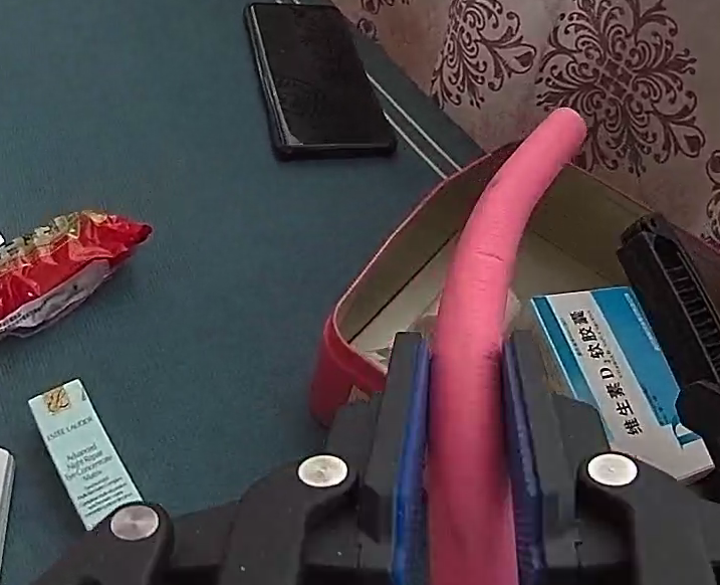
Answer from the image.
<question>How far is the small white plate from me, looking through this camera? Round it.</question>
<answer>I can't find the small white plate in this picture.</answer>
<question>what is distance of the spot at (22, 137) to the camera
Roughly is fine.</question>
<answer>The spot at (22, 137) has a depth from the camera of 312 mm.</answer>
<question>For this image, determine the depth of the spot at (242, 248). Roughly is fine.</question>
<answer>The spot at (242, 248) appears at a camera distance of 307 mm.</answer>
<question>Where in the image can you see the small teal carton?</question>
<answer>(84, 452)</answer>
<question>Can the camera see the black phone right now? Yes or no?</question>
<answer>Yes</answer>
